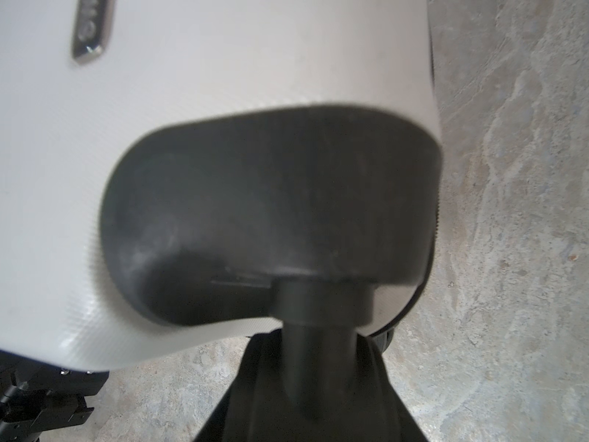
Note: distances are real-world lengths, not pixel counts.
Pixel x=424, y=421 lies at a distance from pixel x=396, y=366 of about 4.4 cm.
Of pixel x=278, y=89 and pixel x=396, y=366, the more distant from the viewpoint is pixel x=396, y=366.
The z-distance from the camera to pixel x=48, y=233 is 6.9 cm.
A string stretched from pixel x=48, y=233 to pixel x=571, y=284 would measure 29.8 cm.
Of the two, pixel x=81, y=215 and pixel x=571, y=284, the one nearest the camera is pixel x=81, y=215.
